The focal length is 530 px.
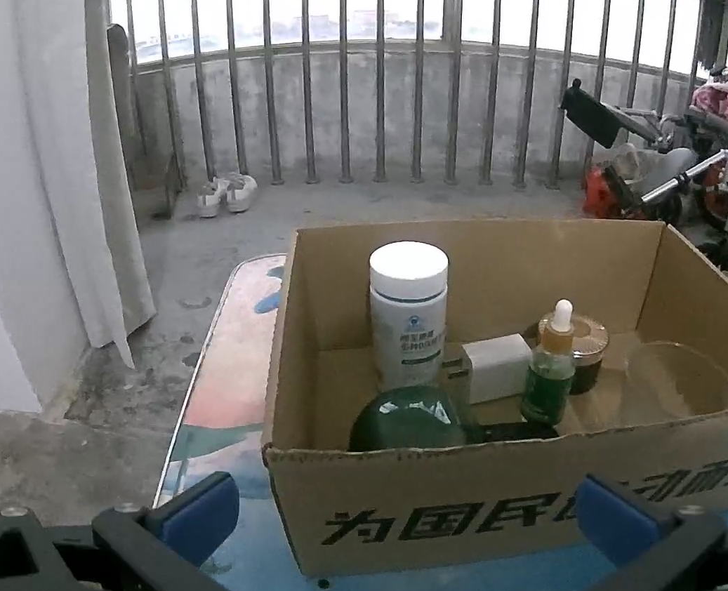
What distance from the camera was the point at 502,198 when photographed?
2.084m

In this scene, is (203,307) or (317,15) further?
(317,15)

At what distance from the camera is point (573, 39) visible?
187.8 centimetres

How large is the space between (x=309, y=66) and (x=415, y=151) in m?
0.594

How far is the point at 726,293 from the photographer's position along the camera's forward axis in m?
0.316

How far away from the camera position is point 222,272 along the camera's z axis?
1.639 m

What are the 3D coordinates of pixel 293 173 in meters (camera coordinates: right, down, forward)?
(-0.324, -0.561, 2.353)

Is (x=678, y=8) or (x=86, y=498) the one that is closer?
(x=86, y=498)

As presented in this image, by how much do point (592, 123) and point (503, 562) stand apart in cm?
152.1

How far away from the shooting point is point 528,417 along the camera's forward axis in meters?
0.355

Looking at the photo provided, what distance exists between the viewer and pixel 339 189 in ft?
7.264

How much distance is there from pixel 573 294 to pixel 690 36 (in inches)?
85.06

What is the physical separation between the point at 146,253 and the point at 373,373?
1609 millimetres

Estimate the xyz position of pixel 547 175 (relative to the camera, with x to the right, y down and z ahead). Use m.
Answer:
(0.817, -0.561, 2.231)

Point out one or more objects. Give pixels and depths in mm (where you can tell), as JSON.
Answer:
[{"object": "white cap", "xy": [409, 271], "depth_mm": 340}, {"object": "clear glass bowl", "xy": [677, 378]}, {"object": "white square block", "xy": [496, 368], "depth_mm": 365}]

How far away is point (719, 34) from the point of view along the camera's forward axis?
5.584 feet

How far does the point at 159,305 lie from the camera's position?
58.62 inches

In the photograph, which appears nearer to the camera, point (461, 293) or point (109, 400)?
point (461, 293)
